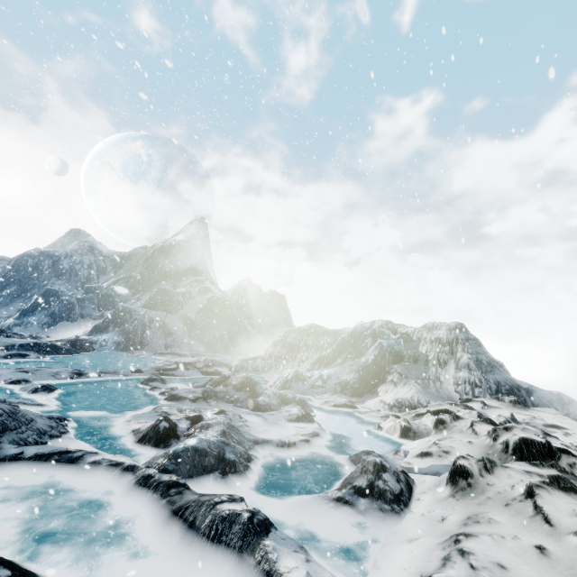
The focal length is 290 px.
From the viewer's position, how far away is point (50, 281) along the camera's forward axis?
77.2 metres

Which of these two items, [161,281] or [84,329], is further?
[161,281]

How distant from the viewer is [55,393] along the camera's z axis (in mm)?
10984

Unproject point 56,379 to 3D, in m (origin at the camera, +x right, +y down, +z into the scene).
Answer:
(-10.80, 4.22, 13.42)

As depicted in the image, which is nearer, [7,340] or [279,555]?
[279,555]

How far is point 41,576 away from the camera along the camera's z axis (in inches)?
121

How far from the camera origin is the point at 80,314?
1799 inches

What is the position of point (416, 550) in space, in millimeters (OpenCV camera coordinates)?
(1746, 3585, 3949)

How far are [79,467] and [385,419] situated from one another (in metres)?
10.7

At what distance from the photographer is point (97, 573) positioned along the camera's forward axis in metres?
3.51

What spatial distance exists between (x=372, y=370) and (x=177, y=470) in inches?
611

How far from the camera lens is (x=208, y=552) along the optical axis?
371 cm

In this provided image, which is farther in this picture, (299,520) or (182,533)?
(299,520)

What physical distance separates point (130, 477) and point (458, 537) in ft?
17.5

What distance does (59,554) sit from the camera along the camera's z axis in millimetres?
3707

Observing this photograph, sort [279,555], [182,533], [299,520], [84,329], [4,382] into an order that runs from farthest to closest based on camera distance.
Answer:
[84,329], [4,382], [299,520], [182,533], [279,555]

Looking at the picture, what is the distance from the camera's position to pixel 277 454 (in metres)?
7.34

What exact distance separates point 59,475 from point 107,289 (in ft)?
183

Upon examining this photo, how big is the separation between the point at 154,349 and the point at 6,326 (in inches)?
742

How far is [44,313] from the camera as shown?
1654 inches

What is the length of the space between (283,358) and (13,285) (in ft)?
280

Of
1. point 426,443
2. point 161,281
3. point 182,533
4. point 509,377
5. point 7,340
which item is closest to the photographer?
point 182,533

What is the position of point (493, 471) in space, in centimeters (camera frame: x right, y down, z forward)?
(369, 330, 519)
